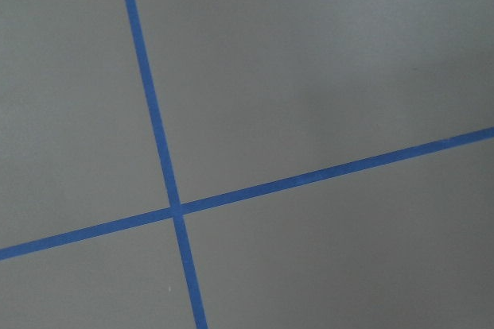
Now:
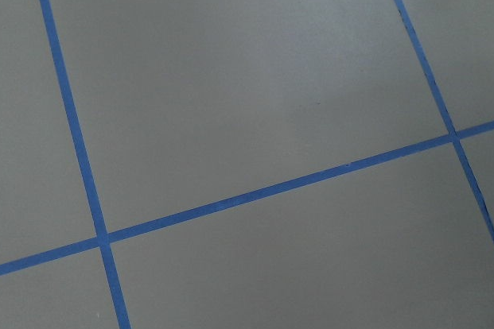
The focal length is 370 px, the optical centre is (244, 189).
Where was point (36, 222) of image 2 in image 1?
[108, 188]
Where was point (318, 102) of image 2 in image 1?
[414, 68]
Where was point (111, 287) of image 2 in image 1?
[184, 260]
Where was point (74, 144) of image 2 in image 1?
[148, 108]
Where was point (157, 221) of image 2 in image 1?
[233, 193]
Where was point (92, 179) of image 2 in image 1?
[166, 147]
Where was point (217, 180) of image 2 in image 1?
[298, 152]
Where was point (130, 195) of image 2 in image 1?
[204, 165]
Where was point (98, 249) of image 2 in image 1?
[171, 220]
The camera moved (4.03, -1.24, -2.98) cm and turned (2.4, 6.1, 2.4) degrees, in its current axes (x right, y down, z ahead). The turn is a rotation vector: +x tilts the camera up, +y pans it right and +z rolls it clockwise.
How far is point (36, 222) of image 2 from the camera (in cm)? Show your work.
Same point in image 1: (108, 188)
Lens distortion: small
With the camera's turn undone = (108, 188) rotated by (-2.4, -6.1, -2.4) degrees = (62, 211)
Shift in x = 62 - 36 = 26 px
Pixels from centre = 62 - 244 = -182 px
Depth = (focal length * move right - pixels from centre * move ahead) / shift = (370 * 4.03 - (-182) * (-2.98)) / 26 = (1491.1 - 542.36) / 26 = 948.74 / 26 = 36.5 cm
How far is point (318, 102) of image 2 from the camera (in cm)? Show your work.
Same point in image 1: (414, 68)
Lens distortion: small
With the camera's turn undone = (414, 68) rotated by (-2.4, -6.1, -2.4) degrees = (362, 84)
Shift in x = 362 - 318 = 44 px
Pixels from centre = 362 - 244 = 118 px
Depth = (focal length * move right - pixels from centre * move ahead) / shift = (370 * 4.03 - 118 * (-2.98)) / 44 = (1491.1 - (-351.64)) / 44 = 1842.74 / 44 = 41.9 cm
